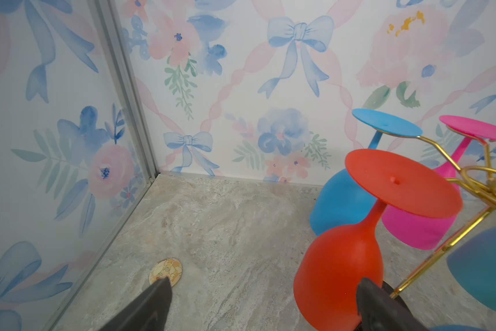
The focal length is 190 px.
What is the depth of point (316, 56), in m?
0.452
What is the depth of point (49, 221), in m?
0.331
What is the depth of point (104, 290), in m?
0.342
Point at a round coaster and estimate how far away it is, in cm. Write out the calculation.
Location: (168, 268)
Endpoints: (152, 269), (181, 273)
Apparent size = sqrt((181 - 152)^2 + (273 - 269)^2) = 29 px
Physical size ≈ 5.7 cm
Distance from the camera = focal length * physical size / apparent size = 190 * 5.7 / 29 = 37.3 cm
